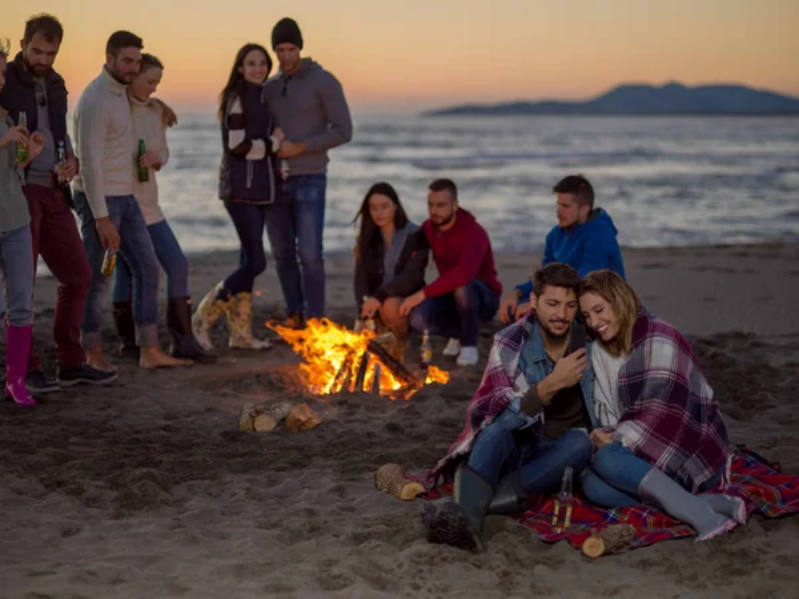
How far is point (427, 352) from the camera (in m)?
6.86
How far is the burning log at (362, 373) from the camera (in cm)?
641.4
